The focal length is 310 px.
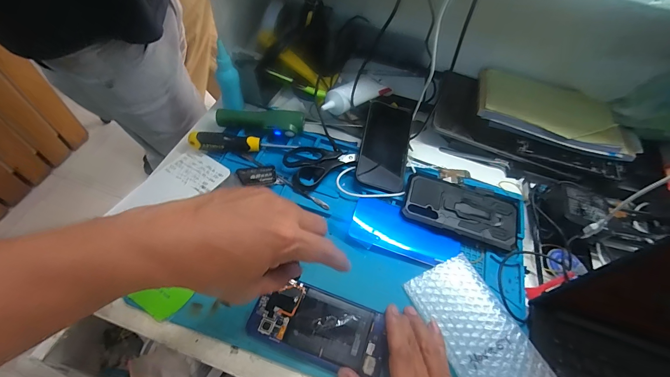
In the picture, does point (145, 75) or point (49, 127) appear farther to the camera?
point (49, 127)

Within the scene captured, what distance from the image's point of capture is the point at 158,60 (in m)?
0.524

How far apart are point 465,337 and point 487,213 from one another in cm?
16.9

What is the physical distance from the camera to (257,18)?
1.695ft

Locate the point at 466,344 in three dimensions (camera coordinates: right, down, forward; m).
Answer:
(0.144, 0.170, 0.339)

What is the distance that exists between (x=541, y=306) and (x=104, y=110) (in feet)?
2.323

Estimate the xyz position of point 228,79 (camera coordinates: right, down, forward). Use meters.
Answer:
(-0.168, -0.171, 0.486)

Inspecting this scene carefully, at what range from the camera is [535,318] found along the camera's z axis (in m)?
0.363

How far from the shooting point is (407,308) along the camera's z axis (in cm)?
35.6

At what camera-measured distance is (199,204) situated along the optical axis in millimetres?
228

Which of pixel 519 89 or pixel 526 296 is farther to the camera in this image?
pixel 519 89

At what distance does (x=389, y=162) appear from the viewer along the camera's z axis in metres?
0.470

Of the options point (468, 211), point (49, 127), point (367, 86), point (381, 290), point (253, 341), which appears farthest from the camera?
point (49, 127)

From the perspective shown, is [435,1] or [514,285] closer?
[514,285]

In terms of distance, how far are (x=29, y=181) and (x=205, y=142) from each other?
1306 mm

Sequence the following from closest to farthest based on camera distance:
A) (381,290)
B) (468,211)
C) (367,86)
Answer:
(381,290) < (468,211) < (367,86)

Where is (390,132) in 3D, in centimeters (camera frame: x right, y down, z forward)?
(8.8, -8.8, 48.9)

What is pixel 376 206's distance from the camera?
442 millimetres

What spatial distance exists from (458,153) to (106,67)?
0.575 metres

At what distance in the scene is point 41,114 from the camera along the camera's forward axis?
117.9cm

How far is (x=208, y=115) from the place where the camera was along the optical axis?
524 mm

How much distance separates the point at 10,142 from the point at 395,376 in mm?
1531

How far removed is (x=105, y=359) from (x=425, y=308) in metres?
0.421
